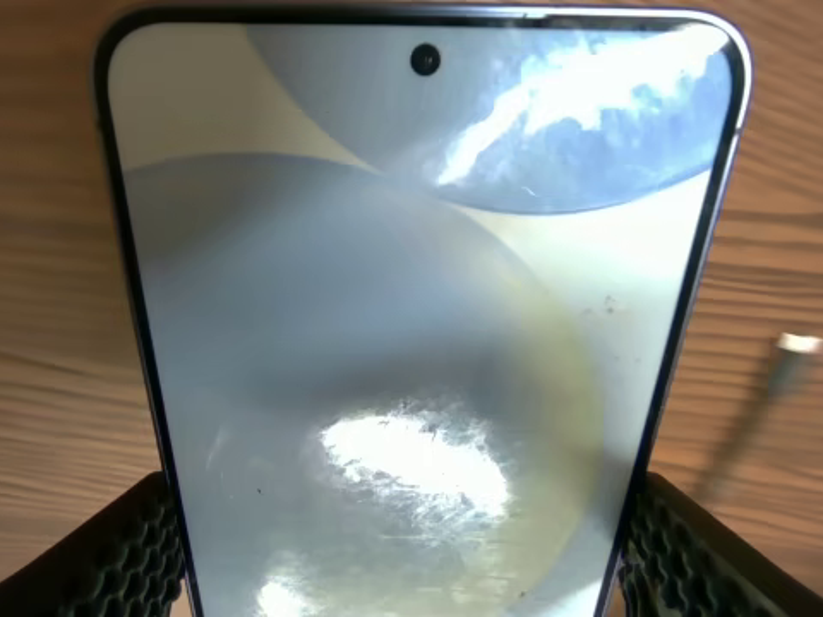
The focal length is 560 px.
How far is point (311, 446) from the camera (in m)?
0.083
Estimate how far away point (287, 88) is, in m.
0.064
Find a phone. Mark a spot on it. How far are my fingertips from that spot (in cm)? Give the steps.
Where the fingertips would meet: at (379, 506), depth ≈ 9.5 cm
Phone: at (420, 179), depth ≈ 6.7 cm
Ahead = object depth - fingertip depth = 6.7 - 9.5 = -2.8 cm
Right of the fingertips ≈ 0.5 cm
Down from the fingertips ≈ -4.9 cm
Straight-line distance = √(ahead² + right² + down²) = √((-2.8)² + 0.5² + (-4.9)²) = 5.7 cm
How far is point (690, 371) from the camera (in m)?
0.241
